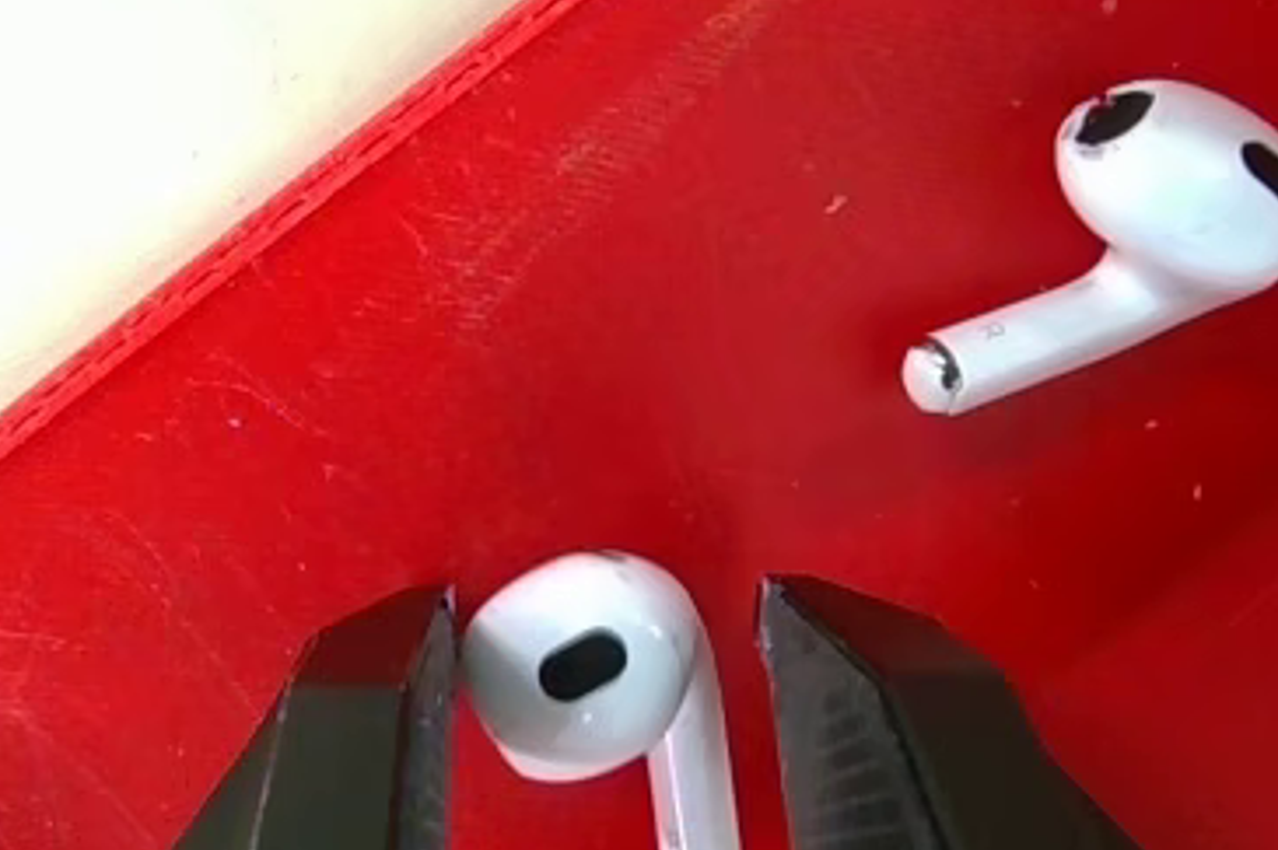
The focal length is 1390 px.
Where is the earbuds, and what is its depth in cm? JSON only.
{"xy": [596, 669], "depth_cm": 10.2}
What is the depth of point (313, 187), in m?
0.10
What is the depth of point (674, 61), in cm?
10.3
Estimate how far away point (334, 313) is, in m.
0.10
